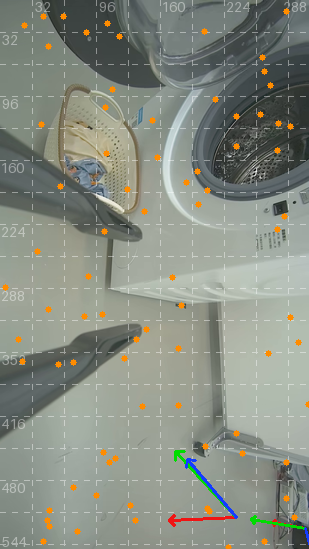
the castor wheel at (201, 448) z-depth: 79.6 centimetres
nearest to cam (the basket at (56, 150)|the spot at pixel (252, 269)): The spot at pixel (252, 269)
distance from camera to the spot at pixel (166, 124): 55.5 centimetres
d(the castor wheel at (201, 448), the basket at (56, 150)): 110.4 centimetres
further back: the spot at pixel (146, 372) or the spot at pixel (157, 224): The spot at pixel (146, 372)
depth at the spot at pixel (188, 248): 43.9 centimetres
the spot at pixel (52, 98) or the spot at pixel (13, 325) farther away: The spot at pixel (52, 98)
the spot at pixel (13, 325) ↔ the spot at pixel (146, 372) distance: 44.9 centimetres
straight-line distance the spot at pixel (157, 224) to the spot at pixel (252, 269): 23.6 centimetres
